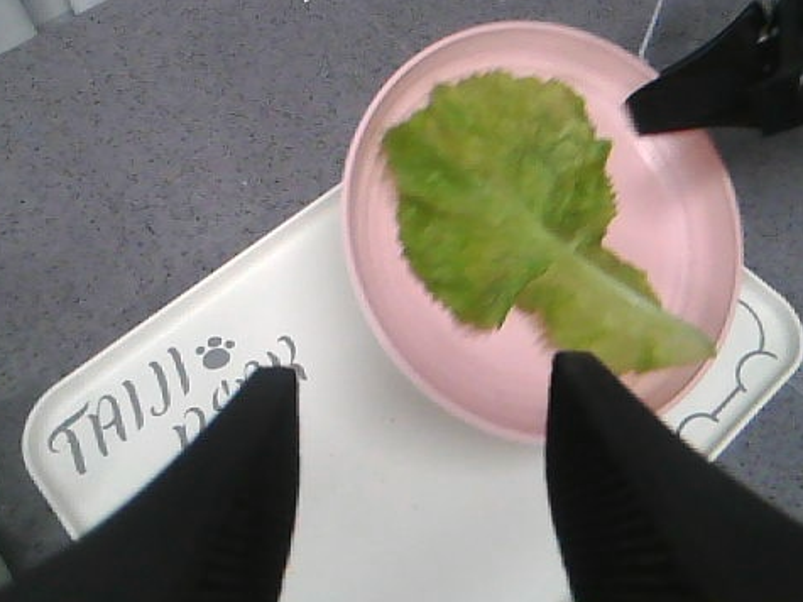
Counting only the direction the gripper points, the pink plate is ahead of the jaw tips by 0.296 meters.
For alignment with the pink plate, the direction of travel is right.
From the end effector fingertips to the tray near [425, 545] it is 0.335 meters.
